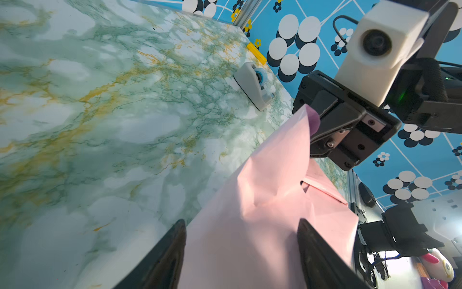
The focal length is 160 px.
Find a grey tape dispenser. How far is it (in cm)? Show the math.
Location: (252, 85)
Opposite edges: (242, 65), (270, 102)
Size in the image = √((270 - 242)² + (102 - 65)²) = 46 px
True size ≈ 11.4 cm
Distance = focal length × true size / size in the image = 160 × 11.4 / 46 = 39.7 cm
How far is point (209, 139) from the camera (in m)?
0.282
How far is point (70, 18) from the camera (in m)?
0.224
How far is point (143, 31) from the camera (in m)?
0.303
